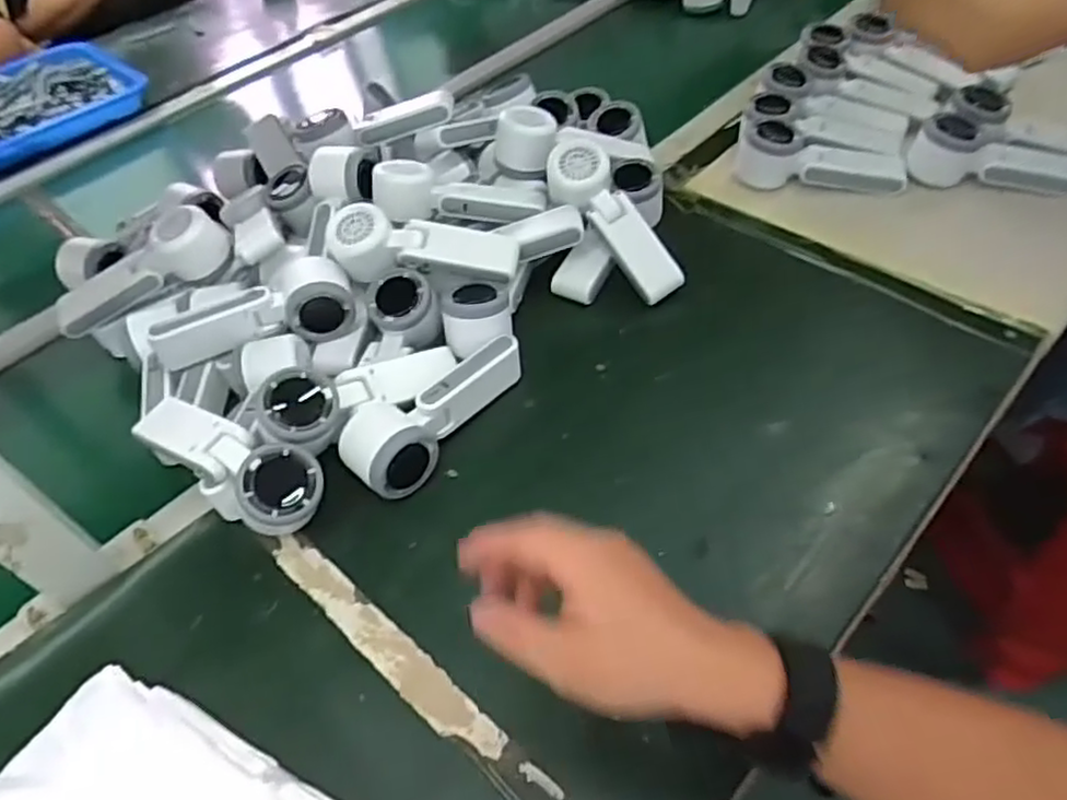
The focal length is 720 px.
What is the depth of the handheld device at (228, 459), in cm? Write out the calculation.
Endpoints: (132, 430), (319, 505)
Physical size ≈ 15.0 cm
Size in the image = √((319 − 132)² + (505 − 430)²) = 201 px
Depth = focal length × physical size / size in the image = 720 × 15.0 / 201 = 53.7 cm
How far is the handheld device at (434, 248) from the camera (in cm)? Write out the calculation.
Endpoints: (325, 243), (518, 243)
Physical size ≈ 16.8 cm
Size in the image = 518 − 325 = 193 px
Depth = focal length × physical size / size in the image = 720 × 16.8 / 193 = 62.7 cm
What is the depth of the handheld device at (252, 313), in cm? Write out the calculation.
Endpoints: (163, 367), (349, 281)
Physical size ≈ 18.0 cm
Size in the image = √((349 − 163)² + (367 − 281)²) = 205 px
Depth = focal length × physical size / size in the image = 720 × 18.0 / 205 = 63.2 cm
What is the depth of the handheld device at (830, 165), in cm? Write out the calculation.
Endpoints: (734, 157), (904, 162)
Physical size ≈ 17.5 cm
Size in the image = √((904 − 734)² + (162 − 157)²) = 170 px
Depth = focal length × physical size / size in the image = 720 × 17.5 / 170 = 74.1 cm
